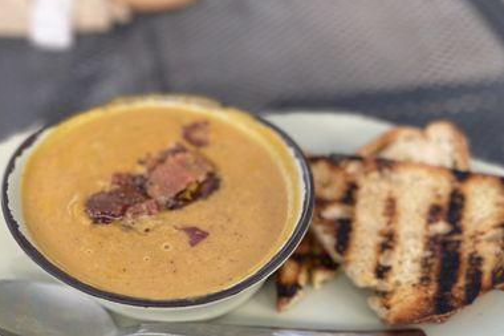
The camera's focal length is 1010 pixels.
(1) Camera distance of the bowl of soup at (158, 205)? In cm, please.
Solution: 41.3 cm
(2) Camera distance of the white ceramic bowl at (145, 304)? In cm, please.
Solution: 37.3 cm
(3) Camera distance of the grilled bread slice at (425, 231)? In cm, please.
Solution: 42.5 cm
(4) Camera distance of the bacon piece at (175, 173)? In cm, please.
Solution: 41.8 cm
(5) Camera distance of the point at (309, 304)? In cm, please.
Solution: 41.5 cm
